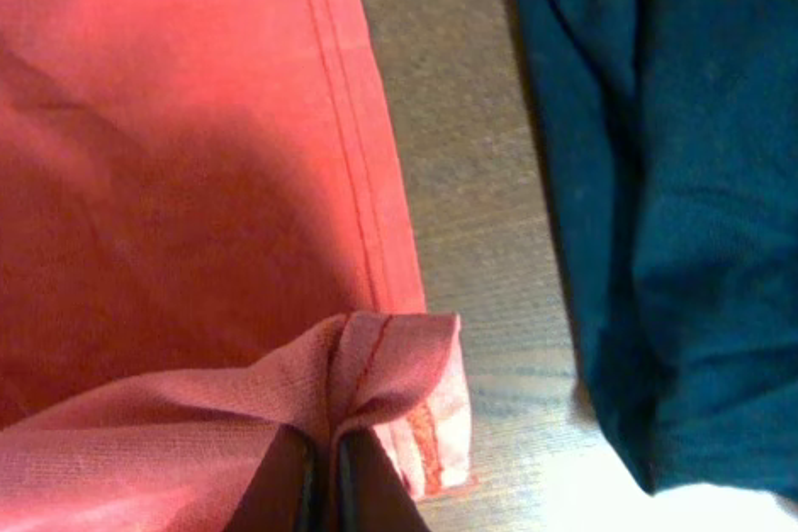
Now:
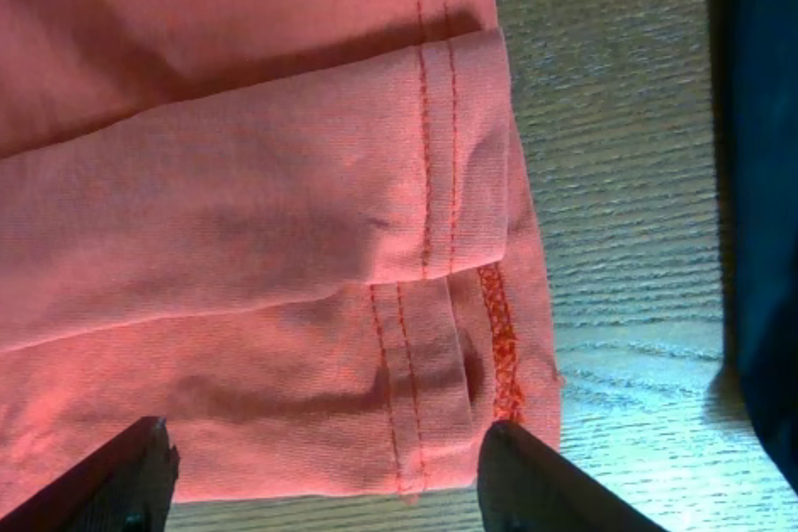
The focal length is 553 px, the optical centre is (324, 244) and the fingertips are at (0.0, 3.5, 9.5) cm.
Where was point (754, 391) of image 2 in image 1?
[595, 396]
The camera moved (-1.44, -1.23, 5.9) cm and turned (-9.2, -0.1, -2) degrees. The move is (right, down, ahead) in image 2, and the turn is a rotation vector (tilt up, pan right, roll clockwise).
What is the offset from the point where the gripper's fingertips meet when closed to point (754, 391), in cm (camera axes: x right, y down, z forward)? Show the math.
Same point in image 1: (595, 396)
Lens distortion: small
Corrected for the turn = (595, 396) rotated by (9.2, 0.1, 2) degrees = (584, 313)
Shift in x = 584 - 754 = -170 px
Pixels from centre = 584 - 324 = 260 px
Depth = (focal length · move right - pixels from centre · move ahead) / shift = (553 · (-1.44) - 260 · 5.9) / (-170) = (-796.32 - 1534) / (-170) = -2330.32 / (-170) = 13.7 cm
Right of the camera ≈ 10.8 cm
Down from the camera ≈ 3.7 cm
Offset = (right, down, depth) - fingertips = (10.8, 3.7, 13.7) - (0.0, 3.5, 9.5) = (10.8, 0.2, 4.2) cm
Would closing now pinch that exact spot? no
